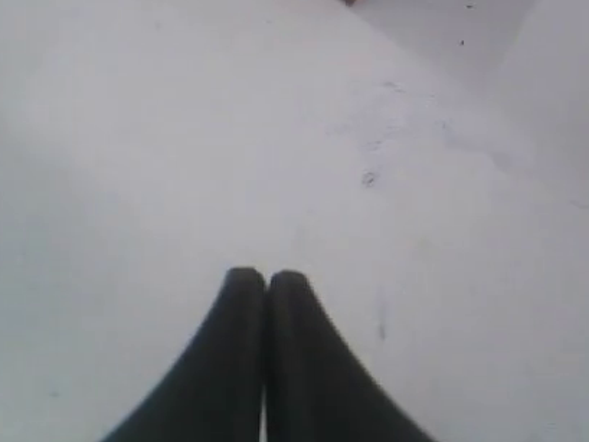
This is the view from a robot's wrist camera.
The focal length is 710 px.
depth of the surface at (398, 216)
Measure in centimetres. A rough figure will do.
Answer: 34 centimetres
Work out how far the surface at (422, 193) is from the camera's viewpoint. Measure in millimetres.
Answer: 350 millimetres
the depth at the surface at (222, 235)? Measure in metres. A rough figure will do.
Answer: 0.31 metres
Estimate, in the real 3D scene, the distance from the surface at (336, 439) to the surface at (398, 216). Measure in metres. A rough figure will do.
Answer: 0.27 metres
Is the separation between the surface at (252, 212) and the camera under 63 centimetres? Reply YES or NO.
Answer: YES
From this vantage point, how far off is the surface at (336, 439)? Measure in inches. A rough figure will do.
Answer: 3 inches
